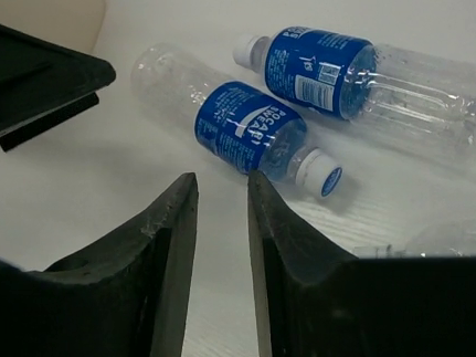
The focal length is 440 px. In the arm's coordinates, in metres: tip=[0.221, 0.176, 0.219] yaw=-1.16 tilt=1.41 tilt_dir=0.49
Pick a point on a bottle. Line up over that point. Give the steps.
Bottle: pixel (239, 122)
Going straight down, the gripper lands at: (351, 277)
Offset right in the image: about -0.054 m
Offset up in the image: about 0.103 m
Image right, in the arm's axes = (cos(yaw), sin(yaw)) = (cos(-1.16), sin(-1.16)) = (0.399, -0.917)
Image up, in the arm's axes = (-sin(yaw), cos(yaw)) = (0.917, 0.399)
Move = offset right * image right + offset up * image up = -0.054 * (0.399, -0.917) + 0.103 * (0.917, 0.399) = (0.073, 0.091) m
New position = tip + move = (0.221, 0.176) + (0.073, 0.091) = (0.294, 0.267) m
Length of the move = sqrt(0.073^2 + 0.091^2) = 0.117 m
Lined up to begin with (within 0.02 m)? 0.117 >= 0.02, so no
